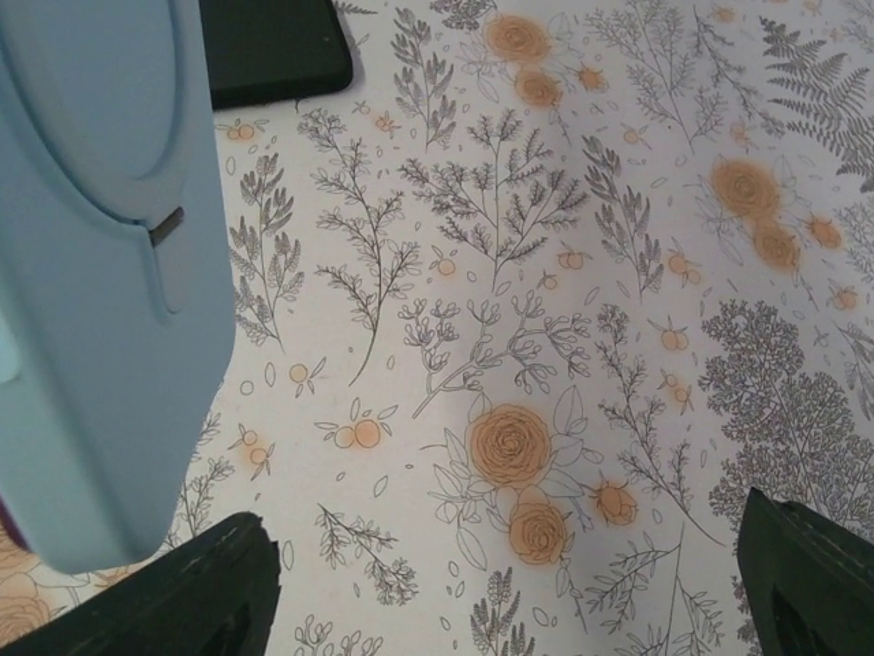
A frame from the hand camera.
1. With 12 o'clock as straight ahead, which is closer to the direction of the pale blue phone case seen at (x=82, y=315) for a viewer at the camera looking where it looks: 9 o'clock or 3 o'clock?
9 o'clock
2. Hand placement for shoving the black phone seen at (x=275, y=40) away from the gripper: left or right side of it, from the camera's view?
right
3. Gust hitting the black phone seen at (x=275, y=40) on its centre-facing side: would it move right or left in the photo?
left
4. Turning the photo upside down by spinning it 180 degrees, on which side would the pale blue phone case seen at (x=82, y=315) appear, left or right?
right
